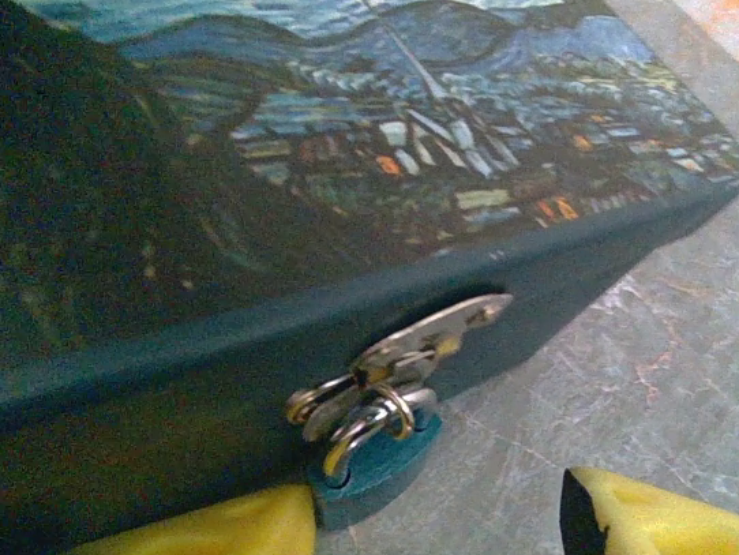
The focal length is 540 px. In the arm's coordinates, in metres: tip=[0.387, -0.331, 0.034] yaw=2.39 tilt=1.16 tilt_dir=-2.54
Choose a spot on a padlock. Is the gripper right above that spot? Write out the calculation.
Padlock: pixel (382, 472)
Going straight down, the gripper lands at: (387, 529)
Offset right in the image ≈ -0.009 m
Offset up in the image ≈ 0.004 m
Image right, in the arm's axes = (cos(yaw), sin(yaw)) = (cos(2.39), sin(2.39)) = (-0.731, 0.683)
Image up, in the arm's axes = (-sin(yaw), cos(yaw)) = (-0.683, -0.731)
Move = offset right * image right + offset up * image up = -0.009 * (-0.731, 0.683) + 0.004 * (-0.683, -0.731) = (0.004, -0.009) m
Target = tip + move = (0.387, -0.331) + (0.004, -0.009) = (0.391, -0.340) m
Distance to move = sqrt(0.004^2 + (-0.009)^2) = 0.010 m
Lined up (within 0.02 m)? 0.010 < 0.02, so yes
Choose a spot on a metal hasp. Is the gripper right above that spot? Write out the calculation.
Metal hasp: pixel (430, 336)
Going straight down, the gripper lands at: (387, 529)
Offset right in the image ≈ -0.016 m (measured parallel to the ground, though from here the point appears right of the landing spot)
Offset up in the image ≈ 0.011 m
Image right, in the arm's axes = (cos(yaw), sin(yaw)) = (cos(2.39), sin(2.39)) = (-0.731, 0.683)
Image up, in the arm's axes = (-sin(yaw), cos(yaw)) = (-0.683, -0.731)
Move = offset right * image right + offset up * image up = -0.016 * (-0.731, 0.683) + 0.011 * (-0.683, -0.731) = (0.004, -0.019) m
Target = tip + move = (0.387, -0.331) + (0.004, -0.019) = (0.391, -0.350) m
Distance to move = sqrt(0.004^2 + (-0.019)^2) = 0.019 m
Lined up (within 0.02 m)? 0.019 < 0.02, so yes
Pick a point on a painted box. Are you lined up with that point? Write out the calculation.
Painted box: pixel (409, 161)
Going straight down, the gripper lands at: (387, 529)
Offset right in the image ≈ -0.024 m (measured parallel to the ground, though from here the point appears right of the landing spot)
Offset up in the image ≈ 0.029 m
Image right, in the arm's axes = (cos(yaw), sin(yaw)) = (cos(2.39), sin(2.39)) = (-0.731, 0.683)
Image up, in the arm's axes = (-sin(yaw), cos(yaw)) = (-0.683, -0.731)
Move = offset right * image right + offset up * image up = -0.024 * (-0.731, 0.683) + 0.029 * (-0.683, -0.731) = (-0.002, -0.038) m
Target = tip + move = (0.387, -0.331) + (-0.002, -0.038) = (0.385, -0.369) m
Distance to move = sqrt((-0.002)^2 + (-0.038)^2) = 0.038 m
Lined up (within 0.02 m)? 0.038 >= 0.02, so no
